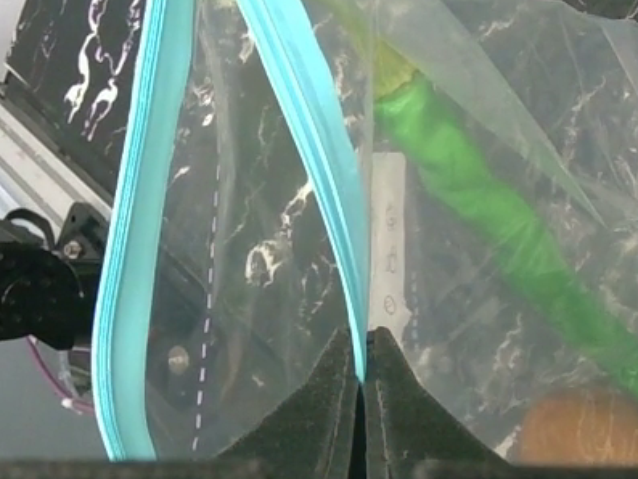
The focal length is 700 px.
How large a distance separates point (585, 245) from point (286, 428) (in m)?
0.294

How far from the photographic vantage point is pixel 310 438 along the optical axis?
87mm

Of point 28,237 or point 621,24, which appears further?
point 28,237

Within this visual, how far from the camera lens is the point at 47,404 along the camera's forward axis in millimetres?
612

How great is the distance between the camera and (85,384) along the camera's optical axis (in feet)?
1.904

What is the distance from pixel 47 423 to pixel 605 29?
1.746 ft

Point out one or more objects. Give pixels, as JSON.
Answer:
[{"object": "green bean", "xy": [500, 235]}]

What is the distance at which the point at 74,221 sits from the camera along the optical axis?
594mm

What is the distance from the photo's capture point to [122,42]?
0.571 meters

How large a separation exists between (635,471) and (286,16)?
0.113m

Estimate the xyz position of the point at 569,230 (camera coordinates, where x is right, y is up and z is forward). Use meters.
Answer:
(0.130, 0.005, 0.351)

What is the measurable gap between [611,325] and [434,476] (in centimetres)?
33.9

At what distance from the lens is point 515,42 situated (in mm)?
373

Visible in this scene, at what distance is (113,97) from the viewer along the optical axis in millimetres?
574

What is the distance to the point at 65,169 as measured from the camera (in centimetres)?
61.3

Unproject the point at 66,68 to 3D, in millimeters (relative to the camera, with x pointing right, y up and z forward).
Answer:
(-215, 147, 616)

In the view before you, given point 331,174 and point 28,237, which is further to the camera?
point 28,237
